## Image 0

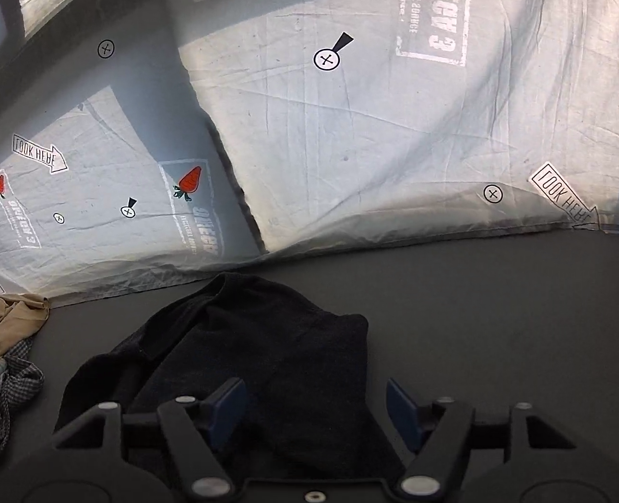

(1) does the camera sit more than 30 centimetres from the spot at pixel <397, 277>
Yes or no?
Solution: Yes
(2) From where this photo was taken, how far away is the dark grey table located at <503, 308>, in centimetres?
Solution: 40.2
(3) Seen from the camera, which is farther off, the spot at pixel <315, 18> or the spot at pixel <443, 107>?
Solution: spot at pixel <443, 107>
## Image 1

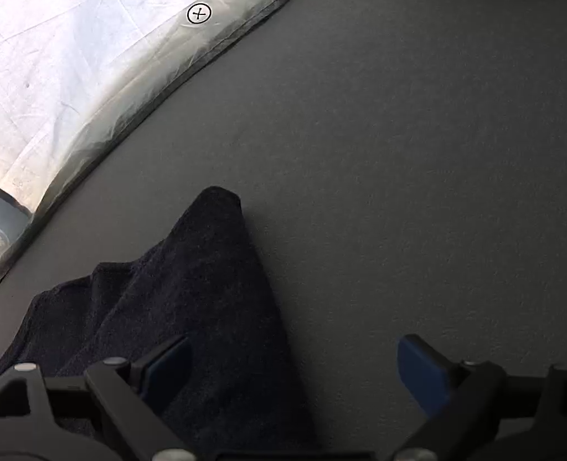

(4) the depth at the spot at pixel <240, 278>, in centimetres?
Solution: 18.7
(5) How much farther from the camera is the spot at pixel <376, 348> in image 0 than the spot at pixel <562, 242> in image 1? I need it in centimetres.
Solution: 26.1
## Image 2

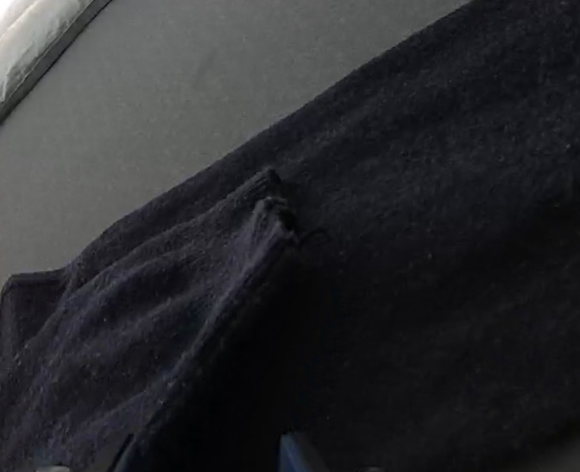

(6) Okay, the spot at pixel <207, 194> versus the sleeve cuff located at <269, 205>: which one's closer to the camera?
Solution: sleeve cuff located at <269, 205>
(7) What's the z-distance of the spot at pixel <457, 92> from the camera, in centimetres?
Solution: 22.6
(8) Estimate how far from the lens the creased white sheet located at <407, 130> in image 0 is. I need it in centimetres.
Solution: 43.5
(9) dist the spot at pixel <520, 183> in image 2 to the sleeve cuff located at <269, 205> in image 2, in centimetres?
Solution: 9.2
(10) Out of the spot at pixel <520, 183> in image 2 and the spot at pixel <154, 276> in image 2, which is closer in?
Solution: spot at pixel <520, 183> in image 2
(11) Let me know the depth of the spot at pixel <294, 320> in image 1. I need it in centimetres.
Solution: 20.8
